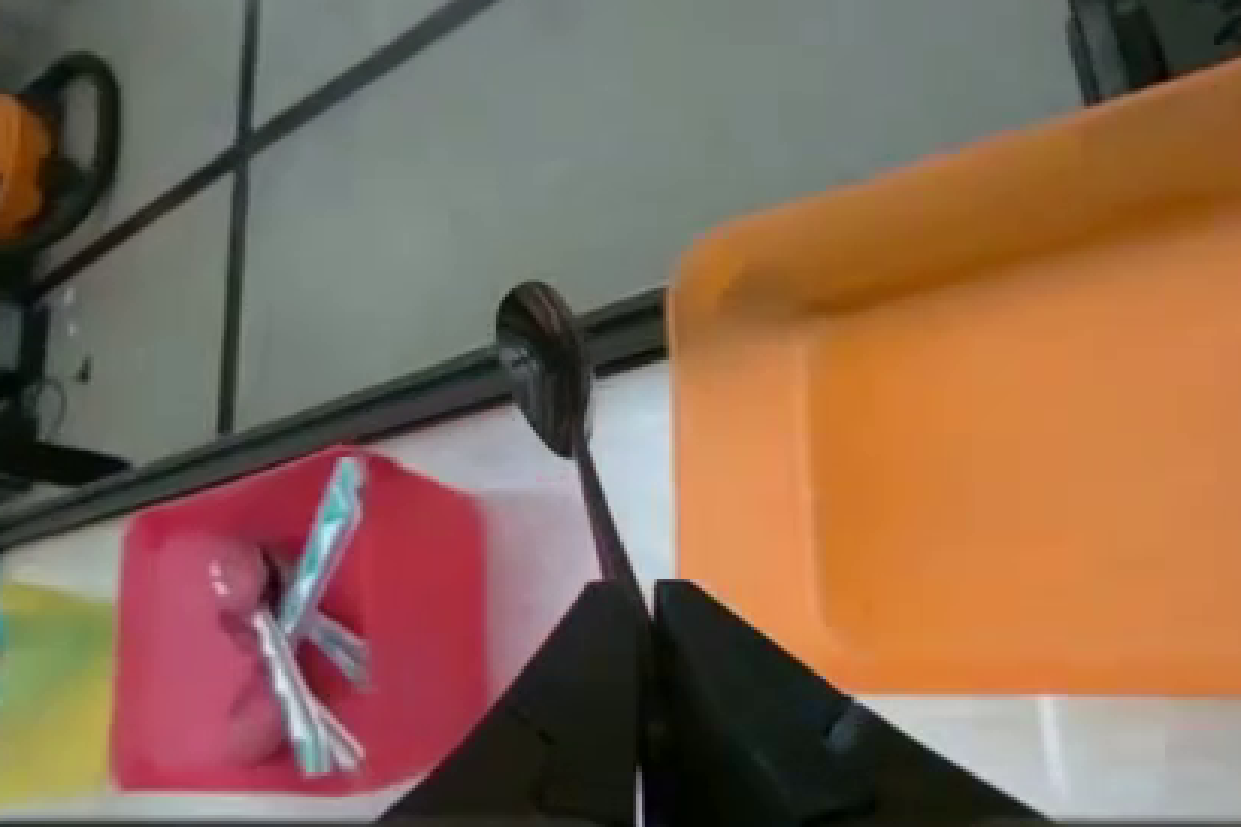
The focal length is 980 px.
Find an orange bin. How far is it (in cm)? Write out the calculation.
Position in the image: (1091, 368)
Opposite edges: (1086, 113), (1086, 692)
Size in pixels = 692 − 113 = 579 px
Actual size ≈ 14.2 cm
Distance from the camera = focal length × actual size / size in pixels = 980 × 14.2 / 579 = 24.0 cm
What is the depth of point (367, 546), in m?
0.348
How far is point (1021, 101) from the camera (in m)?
1.142
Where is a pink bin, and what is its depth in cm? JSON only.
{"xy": [404, 595], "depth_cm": 35.8}
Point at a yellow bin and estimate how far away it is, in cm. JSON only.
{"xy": [40, 764], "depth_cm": 54.4}
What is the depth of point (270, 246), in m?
2.180
